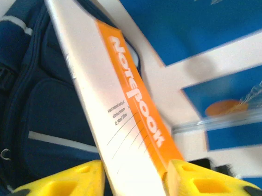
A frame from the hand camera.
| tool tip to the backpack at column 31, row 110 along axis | 148 millimeters. |
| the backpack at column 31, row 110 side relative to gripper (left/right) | Left. |
